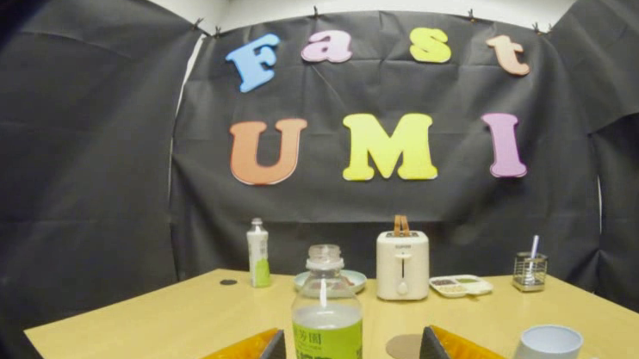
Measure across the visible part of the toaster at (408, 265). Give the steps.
Actual span ≈ 11.5 cm
Opposite edges: (376, 265), (428, 265)
Span in pixels = 428 − 376 = 52 px
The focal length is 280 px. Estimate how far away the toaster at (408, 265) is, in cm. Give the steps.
Distance = focal length × actual span / span in pixels = 280 × 11.5 / 52 = 61.9 cm
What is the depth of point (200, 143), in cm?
90.5
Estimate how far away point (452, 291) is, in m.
0.60
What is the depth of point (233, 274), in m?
0.82
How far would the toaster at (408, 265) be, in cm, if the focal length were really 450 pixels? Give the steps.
Distance = focal length × actual span / span in pixels = 450 × 11.5 / 52 = 99.5 cm
